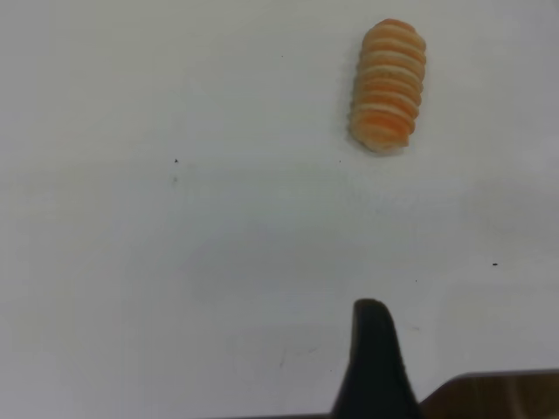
depth from camera for point <540, 214>
Use millimeters. No need to be exact.
It's 478 mm away.

How far is point <20, 271> from me, looking through this camera in millimeters? No need to be exact.
Point <20, 271> sits about 457 mm away.

Camera-to-point <469, 316> range in millimeters? No need to be exact.
It's about 437 mm away.

How far is point <74, 326> from where the picture was taken in millimeters? No need to be exact.
Maybe 436 mm.

Need the farther of point <315, 364> and point <464, 19> from the camera.
The more distant is point <464, 19>.

